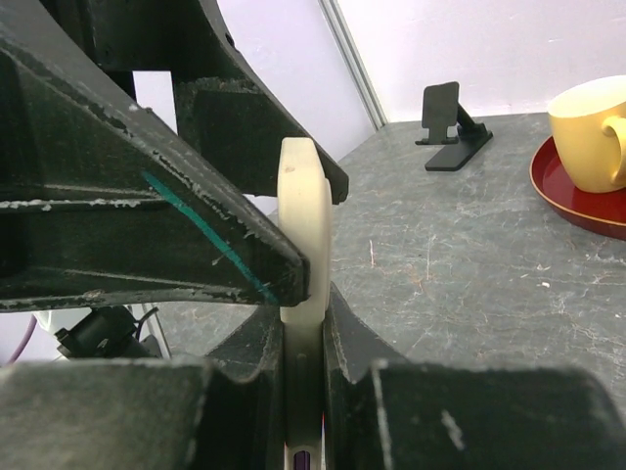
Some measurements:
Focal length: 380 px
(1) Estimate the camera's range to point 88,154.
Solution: Point 88,154 sits 76 millimetres from the camera.
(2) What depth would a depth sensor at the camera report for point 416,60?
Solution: From the lens, point 416,60 is about 824 millimetres away.
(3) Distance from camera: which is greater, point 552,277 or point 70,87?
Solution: In this photo, of point 552,277 and point 70,87, the more distant one is point 552,277.
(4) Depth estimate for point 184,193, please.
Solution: The z-distance from the camera to point 184,193 is 78 millimetres.
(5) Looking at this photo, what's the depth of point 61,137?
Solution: The distance from the camera to point 61,137 is 76 millimetres.
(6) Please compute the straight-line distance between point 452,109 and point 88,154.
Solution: The distance from point 452,109 to point 88,154 is 614 millimetres.
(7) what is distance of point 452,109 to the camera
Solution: Measured from the camera, point 452,109 is 598 millimetres away.
